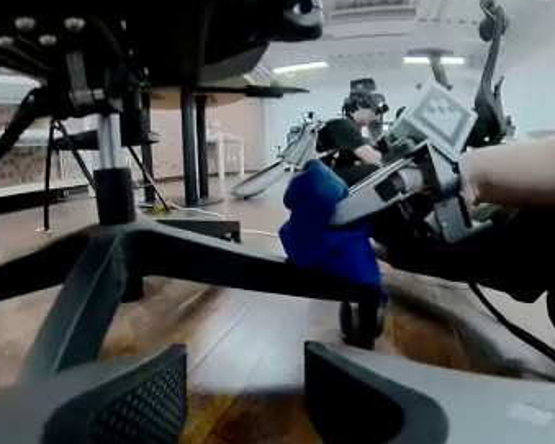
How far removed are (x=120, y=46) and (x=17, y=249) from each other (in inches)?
35.42

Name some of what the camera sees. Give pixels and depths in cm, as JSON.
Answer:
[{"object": "blue cloth", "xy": [331, 233], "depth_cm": 24.6}]

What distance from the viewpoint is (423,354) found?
293 millimetres

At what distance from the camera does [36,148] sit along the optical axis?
173.5 centimetres

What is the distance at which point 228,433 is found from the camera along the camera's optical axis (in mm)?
188

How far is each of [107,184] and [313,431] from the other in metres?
0.354

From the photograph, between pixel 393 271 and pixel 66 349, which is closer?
pixel 66 349

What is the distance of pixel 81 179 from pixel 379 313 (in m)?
2.606

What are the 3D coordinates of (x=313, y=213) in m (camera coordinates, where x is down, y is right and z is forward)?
(-0.008, 0.034, 0.235)

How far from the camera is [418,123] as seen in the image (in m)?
0.217

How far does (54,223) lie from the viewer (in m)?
0.937

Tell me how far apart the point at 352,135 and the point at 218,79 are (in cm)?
119.4

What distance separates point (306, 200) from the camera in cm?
23.0

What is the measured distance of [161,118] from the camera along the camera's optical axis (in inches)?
126.38

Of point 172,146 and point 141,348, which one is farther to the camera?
point 172,146

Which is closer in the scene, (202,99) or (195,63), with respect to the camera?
(195,63)

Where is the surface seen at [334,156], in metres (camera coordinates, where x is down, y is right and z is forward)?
(-0.415, 0.368, 1.548)

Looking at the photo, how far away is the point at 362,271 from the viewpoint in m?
0.253
